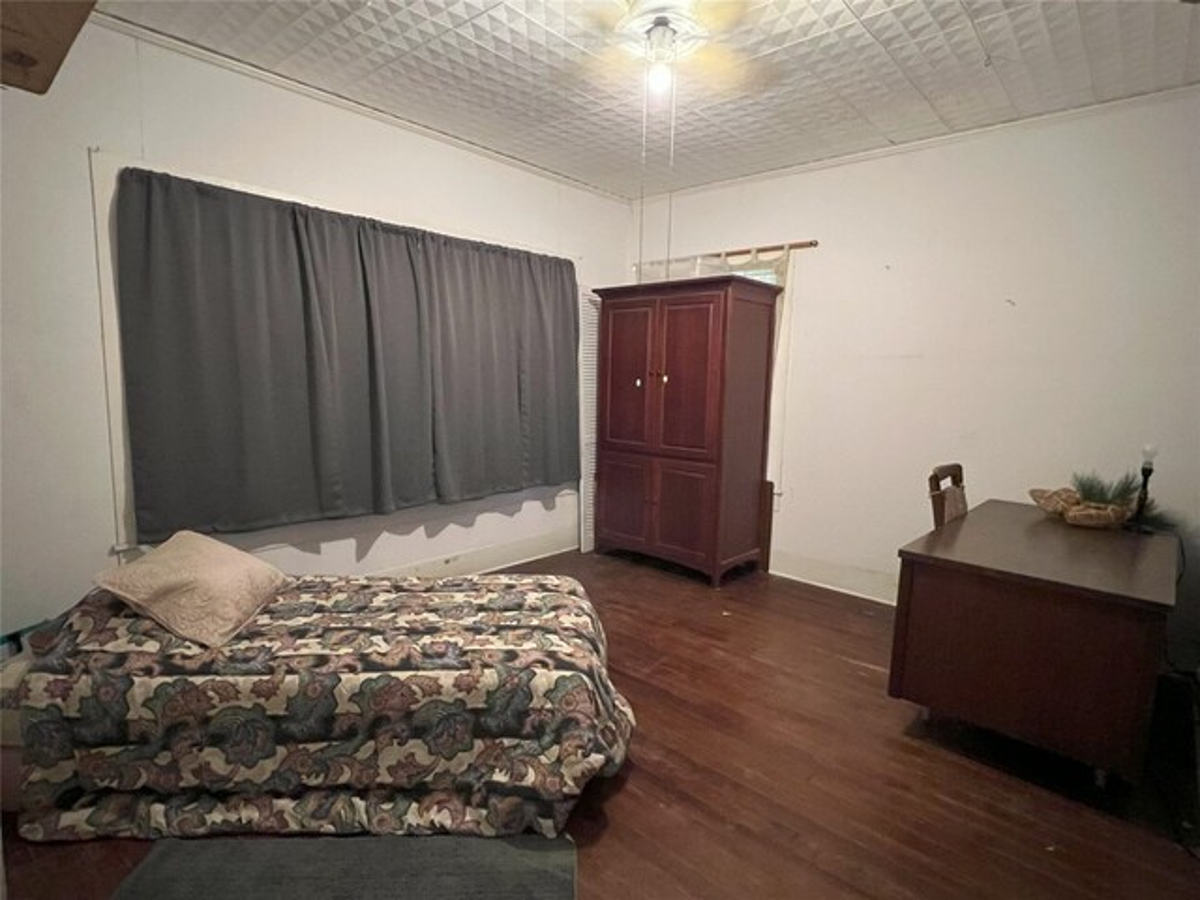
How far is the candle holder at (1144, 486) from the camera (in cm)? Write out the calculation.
Edge pixels: (1150, 446), (1138, 526)
True span ≈ 35.2 cm
Span in the image = √((1150 - 1138)² + (526 - 446)²) = 81 px
Focal length ≈ 580 px
Depth = focal length × true span / span in the image = 580 × 35.2 / 81 = 252.0 cm
